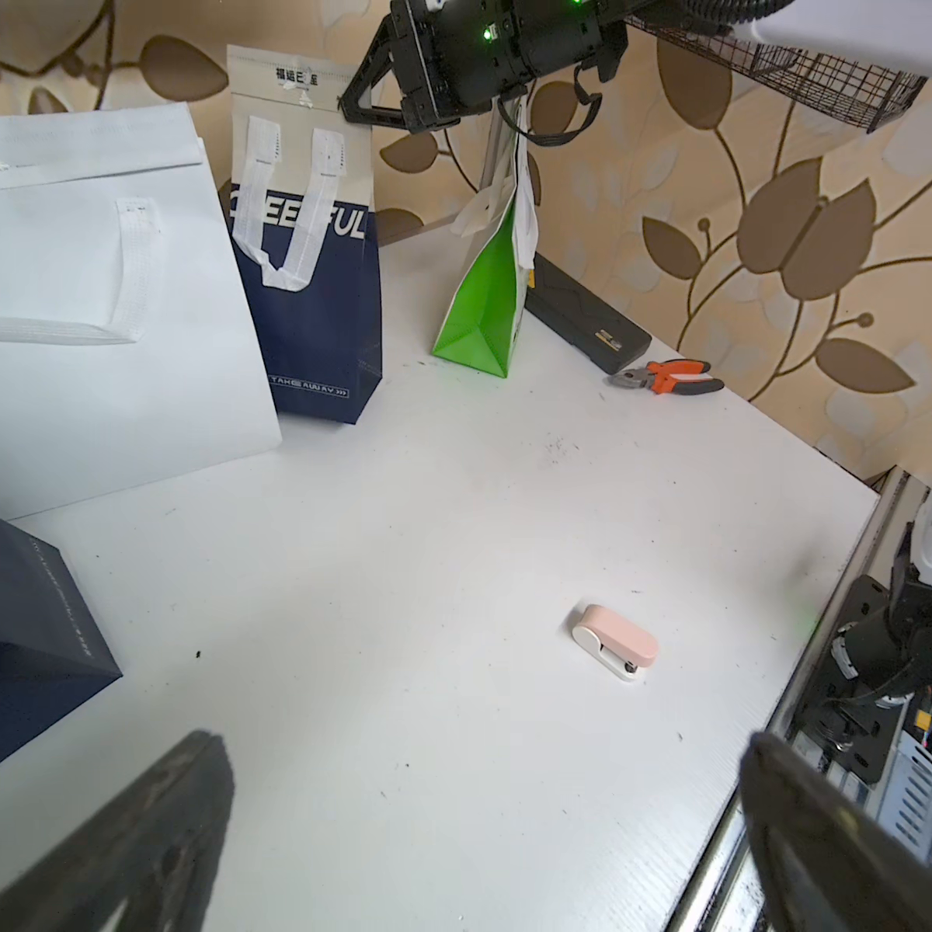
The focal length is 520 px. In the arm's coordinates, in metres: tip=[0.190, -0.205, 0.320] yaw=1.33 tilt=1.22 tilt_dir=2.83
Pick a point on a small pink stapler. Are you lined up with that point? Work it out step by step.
Small pink stapler: at (606, 635)
Going straight down, the gripper lands at: (387, 909)
Error right in the picture ≈ 0.154 m
Error up in the picture ≈ 0.162 m
Picture right, in the arm's axes = (cos(yaw), sin(yaw)) = (cos(1.33), sin(1.33)) = (0.238, 0.971)
Picture up, in the arm's axes = (-sin(yaw), cos(yaw)) = (-0.971, 0.238)
Move = error right · picture right + error up · picture up = 0.154 · (0.238, 0.971) + 0.162 · (-0.971, 0.238) = (-0.121, 0.188) m
Target = tip + move = (0.190, -0.205) + (-0.121, 0.188) = (0.069, -0.017) m
Length of the move = √((-0.121)² + 0.188²) = 0.224 m
Lined up (within 0.02 m)? 0.224 ≥ 0.02, so no
